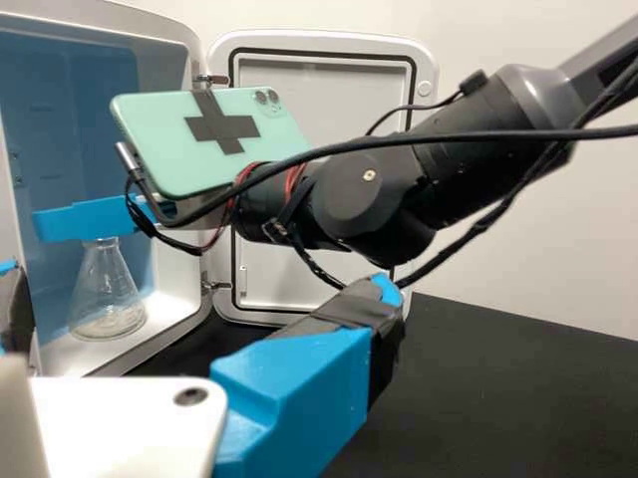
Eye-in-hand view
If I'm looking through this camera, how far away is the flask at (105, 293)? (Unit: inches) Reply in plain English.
The flask at (105, 293) sits 19.4 in from the camera.
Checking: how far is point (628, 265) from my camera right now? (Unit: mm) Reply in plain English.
The depth of point (628, 265) is 634 mm.
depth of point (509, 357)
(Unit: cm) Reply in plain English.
Relative to the camera, point (509, 357) sits at a depth of 56.7 cm.
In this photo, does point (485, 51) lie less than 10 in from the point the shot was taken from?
no
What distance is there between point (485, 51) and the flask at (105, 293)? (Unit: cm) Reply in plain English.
A string stretched from point (485, 51) to the flask at (105, 293) would measure 58.4 cm.
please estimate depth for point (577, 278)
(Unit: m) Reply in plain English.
Point (577, 278) appears at a camera distance of 0.663 m.
